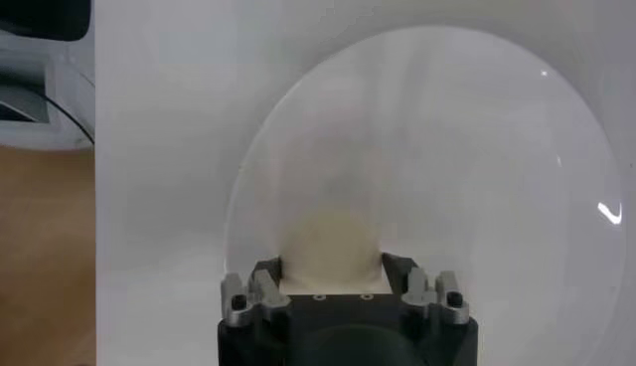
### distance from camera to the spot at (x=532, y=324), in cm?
27 centimetres.

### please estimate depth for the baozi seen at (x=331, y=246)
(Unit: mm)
228 millimetres.

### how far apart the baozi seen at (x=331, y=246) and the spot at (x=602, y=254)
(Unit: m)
0.23 metres.

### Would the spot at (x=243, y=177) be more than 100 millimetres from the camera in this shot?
Yes.

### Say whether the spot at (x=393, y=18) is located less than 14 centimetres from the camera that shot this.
No.

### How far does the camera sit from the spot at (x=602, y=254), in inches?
10 inches.

